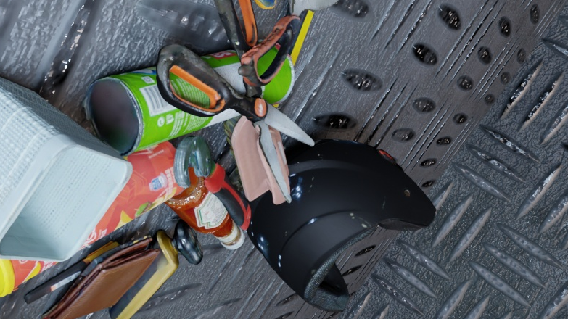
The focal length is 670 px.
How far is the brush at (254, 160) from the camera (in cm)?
77.8
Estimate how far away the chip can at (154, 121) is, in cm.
63.9
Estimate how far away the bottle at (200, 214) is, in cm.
83.0
